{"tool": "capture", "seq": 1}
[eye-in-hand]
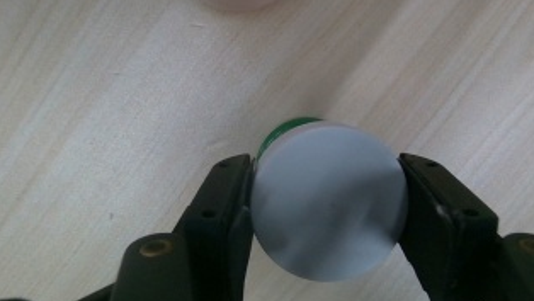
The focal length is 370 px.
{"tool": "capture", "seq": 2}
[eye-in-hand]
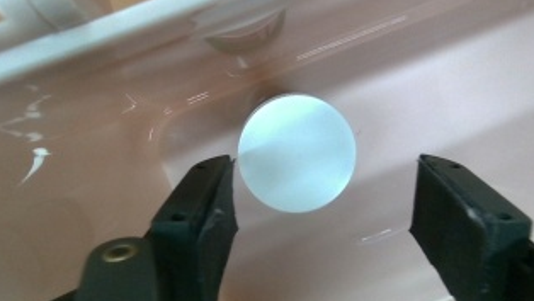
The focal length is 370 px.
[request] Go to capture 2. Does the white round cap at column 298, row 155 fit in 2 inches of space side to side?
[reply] yes
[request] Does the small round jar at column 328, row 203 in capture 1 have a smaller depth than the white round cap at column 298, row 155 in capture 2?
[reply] yes
